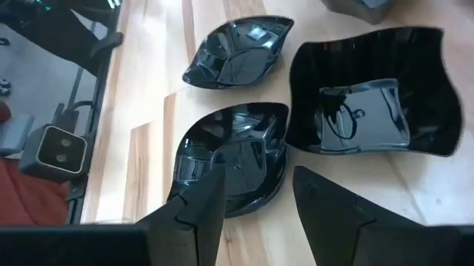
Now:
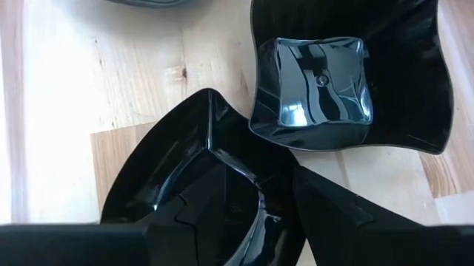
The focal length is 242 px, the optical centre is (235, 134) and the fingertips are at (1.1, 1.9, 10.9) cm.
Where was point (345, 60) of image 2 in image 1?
[381, 95]
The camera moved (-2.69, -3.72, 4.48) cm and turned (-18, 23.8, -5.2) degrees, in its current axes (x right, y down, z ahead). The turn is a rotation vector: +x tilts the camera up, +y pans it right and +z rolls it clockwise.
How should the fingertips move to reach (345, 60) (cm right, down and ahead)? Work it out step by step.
In image 1: (381, 95)
Lens distortion: small
Without the rotation = (381, 95) rotated by (18, -23.8, 5.2) degrees = (278, 31)
Parallax in x = 278 - 345 = -67 px
Pixels from centre = 278 - 235 = 43 px
Depth = (focal length * move right - pixels from centre * move ahead) / parallax = (242 * (-2.69) - 43 * 4.48) / (-67) = (-650.98 - 192.64) / (-67) = -843.62 / (-67) = 12.6 cm
Right of the camera = (x - centre x) * depth / focal length = (345 - 235) * 12.6 / 242 = 5.7 cm
Down from the camera = (y - centre y) * depth / focal length = (60 - 134) * 12.6 / 242 = -3.9 cm
From the fingertips = (right, down, depth) - fingertips = (5.7, -3.9, 12.6) - (1.1, 1.9, 10.9) = (4.6, -5.8, 1.7) cm
Between the fingers? no
